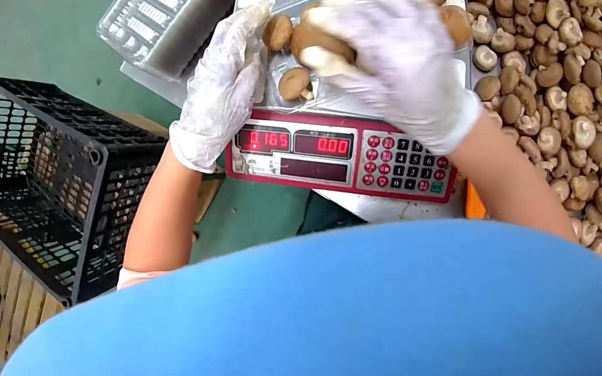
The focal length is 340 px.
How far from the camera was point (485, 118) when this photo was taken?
0.254 metres

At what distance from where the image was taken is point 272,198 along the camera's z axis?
129.0 centimetres

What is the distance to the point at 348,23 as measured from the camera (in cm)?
22.5

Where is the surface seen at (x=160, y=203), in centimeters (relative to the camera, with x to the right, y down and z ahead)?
(-14.5, 1.8, 33.5)

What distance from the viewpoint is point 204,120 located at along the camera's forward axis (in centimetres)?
30.9

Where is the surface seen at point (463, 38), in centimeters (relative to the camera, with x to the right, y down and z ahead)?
(18.2, -15.1, 31.5)

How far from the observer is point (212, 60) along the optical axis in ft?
0.982

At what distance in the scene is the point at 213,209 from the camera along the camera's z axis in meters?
1.276

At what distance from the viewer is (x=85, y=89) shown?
134.4cm

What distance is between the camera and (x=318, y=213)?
1.871ft

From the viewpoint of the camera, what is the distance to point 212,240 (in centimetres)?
131.7

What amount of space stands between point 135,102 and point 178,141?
3.880 feet

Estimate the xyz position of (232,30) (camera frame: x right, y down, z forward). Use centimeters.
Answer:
(-6.2, -14.9, 29.7)
